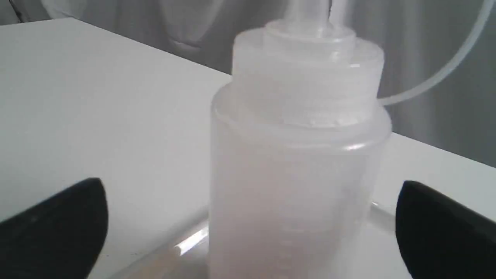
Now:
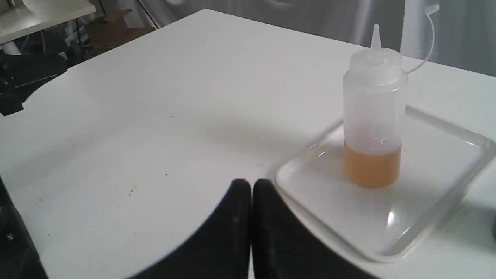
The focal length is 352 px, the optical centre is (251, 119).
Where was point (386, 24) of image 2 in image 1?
hidden
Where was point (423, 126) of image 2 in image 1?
[364, 227]
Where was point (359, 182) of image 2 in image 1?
out of view
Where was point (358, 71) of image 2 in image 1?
[256, 69]
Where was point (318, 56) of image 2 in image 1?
[208, 93]
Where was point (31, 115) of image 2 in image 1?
out of view
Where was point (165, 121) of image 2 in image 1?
out of view
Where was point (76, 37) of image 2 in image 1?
out of view
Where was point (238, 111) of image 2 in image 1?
[29, 163]
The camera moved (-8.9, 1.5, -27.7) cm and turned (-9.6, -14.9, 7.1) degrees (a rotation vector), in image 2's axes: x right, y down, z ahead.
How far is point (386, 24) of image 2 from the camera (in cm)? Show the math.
In image 1: hidden, so can't triangulate
Depth ≈ 144.8 cm
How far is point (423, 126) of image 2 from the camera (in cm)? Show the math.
In image 1: (364, 227)
Lens distortion: small
With the camera's turn undone = (364, 227) rotated by (9.6, 14.9, -7.1) degrees = (481, 153)
Parallax in x = 481 − 423 = 58 px
Pixels from centre = 481 − 251 = 230 px
Depth = (focal length × move right − pixels from centre × move ahead) / parallax = (352 × (-8.9) − 230 × (-27.7)) / 58 = (-3132.8 − (-6371)) / 58 = 3238.2 / 58 = 55.8 cm
